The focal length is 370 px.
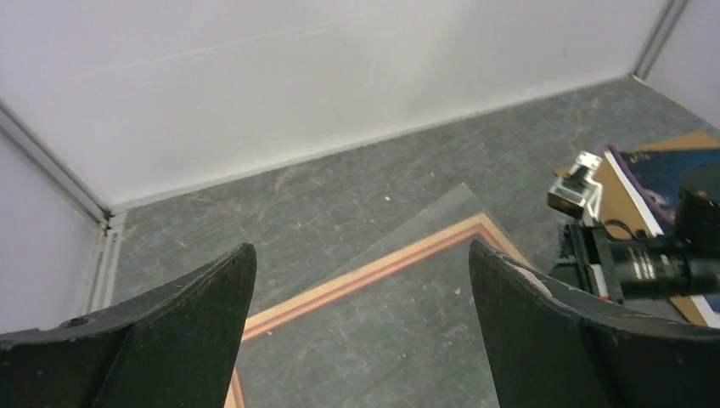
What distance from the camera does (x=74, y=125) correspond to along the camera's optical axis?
57.7 centimetres

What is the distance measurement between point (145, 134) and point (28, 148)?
160mm

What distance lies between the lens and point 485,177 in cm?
65.0

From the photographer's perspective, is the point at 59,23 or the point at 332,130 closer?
the point at 59,23

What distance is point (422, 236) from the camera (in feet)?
1.903

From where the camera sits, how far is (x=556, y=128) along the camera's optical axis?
716mm

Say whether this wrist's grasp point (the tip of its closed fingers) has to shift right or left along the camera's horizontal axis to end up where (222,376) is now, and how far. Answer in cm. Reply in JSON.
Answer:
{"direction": "left", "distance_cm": 4.2}

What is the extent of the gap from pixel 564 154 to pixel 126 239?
31.30 inches

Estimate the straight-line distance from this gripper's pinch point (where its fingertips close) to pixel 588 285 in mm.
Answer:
289

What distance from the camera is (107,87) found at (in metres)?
0.551

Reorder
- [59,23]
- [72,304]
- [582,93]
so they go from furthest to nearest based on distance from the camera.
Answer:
[582,93] > [72,304] > [59,23]

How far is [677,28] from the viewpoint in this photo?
74.0cm

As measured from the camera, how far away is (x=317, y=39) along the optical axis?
1.935 ft

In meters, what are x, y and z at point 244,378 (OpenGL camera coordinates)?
(-0.155, -0.220, -0.464)

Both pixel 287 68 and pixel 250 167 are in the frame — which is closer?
pixel 287 68

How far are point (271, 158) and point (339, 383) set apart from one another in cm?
44.0

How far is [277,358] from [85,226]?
18.14 inches

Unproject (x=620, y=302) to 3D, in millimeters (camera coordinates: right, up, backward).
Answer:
(221, -84, -316)

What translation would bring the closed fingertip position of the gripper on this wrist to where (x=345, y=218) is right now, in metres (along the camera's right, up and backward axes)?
(-0.033, -0.004, -0.466)

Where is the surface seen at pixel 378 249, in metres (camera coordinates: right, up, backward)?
(0.019, -0.068, -0.571)

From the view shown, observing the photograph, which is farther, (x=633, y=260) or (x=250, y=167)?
(x=250, y=167)

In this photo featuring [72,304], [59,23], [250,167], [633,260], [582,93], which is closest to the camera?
[633,260]

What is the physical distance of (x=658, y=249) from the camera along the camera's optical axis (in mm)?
326

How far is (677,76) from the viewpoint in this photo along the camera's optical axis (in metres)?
0.764

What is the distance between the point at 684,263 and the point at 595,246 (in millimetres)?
67

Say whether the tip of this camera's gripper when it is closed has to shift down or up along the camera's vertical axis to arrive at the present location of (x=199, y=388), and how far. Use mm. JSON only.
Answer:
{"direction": "down", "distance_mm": 30}

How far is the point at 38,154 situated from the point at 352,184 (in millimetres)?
502
